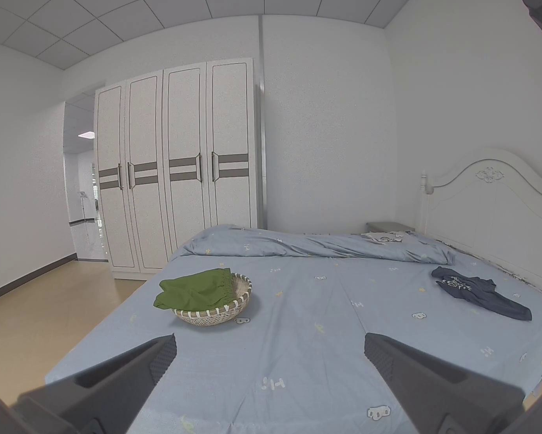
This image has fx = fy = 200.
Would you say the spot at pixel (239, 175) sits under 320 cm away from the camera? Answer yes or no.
yes
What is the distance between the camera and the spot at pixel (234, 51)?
That's 187 cm.
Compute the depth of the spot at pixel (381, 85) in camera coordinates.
Roughly 199 cm.
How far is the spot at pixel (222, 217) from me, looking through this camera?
The depth is 169 cm.
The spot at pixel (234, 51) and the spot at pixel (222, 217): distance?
About 182 cm.
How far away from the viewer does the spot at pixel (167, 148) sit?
Estimated at 158 cm.
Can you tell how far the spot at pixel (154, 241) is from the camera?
That's 170 cm.
